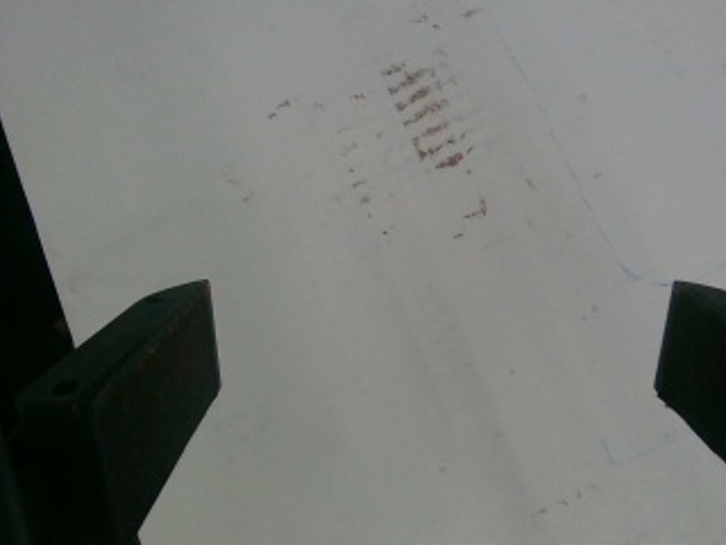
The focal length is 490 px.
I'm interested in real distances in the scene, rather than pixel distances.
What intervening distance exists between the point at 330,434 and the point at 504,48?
248mm

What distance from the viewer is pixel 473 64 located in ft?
0.960

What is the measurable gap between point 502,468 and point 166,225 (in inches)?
9.19

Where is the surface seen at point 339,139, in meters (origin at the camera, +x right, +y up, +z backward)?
(-0.014, 0.078, -0.292)

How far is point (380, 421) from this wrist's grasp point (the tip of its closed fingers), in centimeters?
17.3

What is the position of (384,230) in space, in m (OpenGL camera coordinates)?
(0.013, 0.024, -0.283)

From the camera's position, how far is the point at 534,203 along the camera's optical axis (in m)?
0.279

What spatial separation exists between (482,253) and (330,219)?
0.089 metres

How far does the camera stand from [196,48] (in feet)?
1.004

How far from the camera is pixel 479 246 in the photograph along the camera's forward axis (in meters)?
0.278

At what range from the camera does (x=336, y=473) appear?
26.7 cm

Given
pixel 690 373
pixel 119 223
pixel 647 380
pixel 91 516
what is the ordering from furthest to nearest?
pixel 119 223, pixel 647 380, pixel 690 373, pixel 91 516

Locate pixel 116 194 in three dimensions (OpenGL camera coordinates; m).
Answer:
(-0.145, 0.046, -0.298)

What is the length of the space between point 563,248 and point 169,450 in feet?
0.811

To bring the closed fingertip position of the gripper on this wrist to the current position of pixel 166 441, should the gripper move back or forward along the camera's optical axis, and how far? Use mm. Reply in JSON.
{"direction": "back", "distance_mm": 34}

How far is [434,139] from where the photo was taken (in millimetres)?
288

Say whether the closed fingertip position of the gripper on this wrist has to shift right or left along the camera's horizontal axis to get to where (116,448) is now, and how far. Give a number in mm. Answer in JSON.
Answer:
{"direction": "left", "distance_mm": 46}

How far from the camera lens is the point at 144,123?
11.90 inches

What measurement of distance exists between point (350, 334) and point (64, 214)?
0.184 metres

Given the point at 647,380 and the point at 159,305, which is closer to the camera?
the point at 159,305

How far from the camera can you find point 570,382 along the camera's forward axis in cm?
26.4

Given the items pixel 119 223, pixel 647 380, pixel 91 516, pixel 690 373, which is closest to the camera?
pixel 91 516

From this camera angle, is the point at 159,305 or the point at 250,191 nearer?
the point at 159,305

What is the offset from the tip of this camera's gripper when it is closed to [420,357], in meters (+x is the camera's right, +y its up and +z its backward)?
(0.017, -0.039, -0.160)

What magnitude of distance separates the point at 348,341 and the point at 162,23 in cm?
22.7

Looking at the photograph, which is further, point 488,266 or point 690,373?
point 488,266

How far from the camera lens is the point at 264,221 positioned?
0.948 ft
